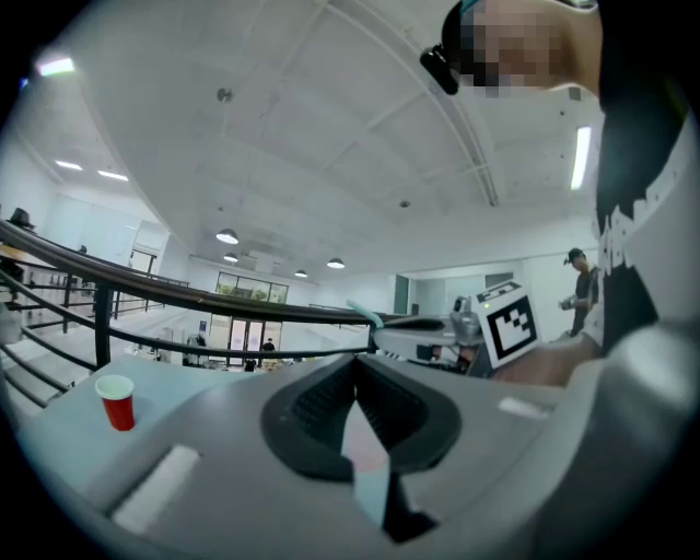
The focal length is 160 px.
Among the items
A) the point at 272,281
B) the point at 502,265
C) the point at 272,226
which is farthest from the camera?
the point at 272,281

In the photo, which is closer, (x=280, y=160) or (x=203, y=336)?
(x=280, y=160)

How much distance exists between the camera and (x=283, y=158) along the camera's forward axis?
297.3 cm

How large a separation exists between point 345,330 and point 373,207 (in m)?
4.742

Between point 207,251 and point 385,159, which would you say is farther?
point 207,251

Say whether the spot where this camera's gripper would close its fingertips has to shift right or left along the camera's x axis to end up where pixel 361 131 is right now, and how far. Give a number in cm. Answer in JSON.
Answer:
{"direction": "right", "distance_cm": 15.8}

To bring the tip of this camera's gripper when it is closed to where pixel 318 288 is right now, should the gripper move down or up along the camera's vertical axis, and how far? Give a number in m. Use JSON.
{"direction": "down", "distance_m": 0.681}

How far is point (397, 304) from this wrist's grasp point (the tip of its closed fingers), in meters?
6.022

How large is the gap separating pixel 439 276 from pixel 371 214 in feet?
11.495

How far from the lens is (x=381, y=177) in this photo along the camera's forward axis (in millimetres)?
3378

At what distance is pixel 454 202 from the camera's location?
365.9 cm

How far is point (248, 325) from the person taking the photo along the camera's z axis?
7741mm

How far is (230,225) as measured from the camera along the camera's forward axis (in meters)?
5.237

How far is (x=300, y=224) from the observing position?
553.8cm

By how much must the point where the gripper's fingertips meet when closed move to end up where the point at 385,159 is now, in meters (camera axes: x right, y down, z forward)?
(0.658, -2.333, 2.732)

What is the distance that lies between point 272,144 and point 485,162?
4021mm

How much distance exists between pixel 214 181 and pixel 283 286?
17.967 feet

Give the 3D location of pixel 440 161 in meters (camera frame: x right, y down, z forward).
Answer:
(1.721, -2.200, 2.612)

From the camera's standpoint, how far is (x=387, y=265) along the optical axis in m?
5.444

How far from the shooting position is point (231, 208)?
14.754ft

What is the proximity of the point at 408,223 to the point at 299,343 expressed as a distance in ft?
24.984

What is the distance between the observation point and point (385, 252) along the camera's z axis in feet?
18.303

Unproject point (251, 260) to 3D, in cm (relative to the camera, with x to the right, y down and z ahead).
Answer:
(-458.5, -59.7, 679.5)

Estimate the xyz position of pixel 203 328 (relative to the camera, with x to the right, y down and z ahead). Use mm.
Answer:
(-7625, 2831, 6566)

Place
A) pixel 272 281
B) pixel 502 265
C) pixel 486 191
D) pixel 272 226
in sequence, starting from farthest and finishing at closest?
pixel 272 281, pixel 272 226, pixel 502 265, pixel 486 191

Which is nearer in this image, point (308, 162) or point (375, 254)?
point (308, 162)

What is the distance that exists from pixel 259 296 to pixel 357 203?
6.147 metres
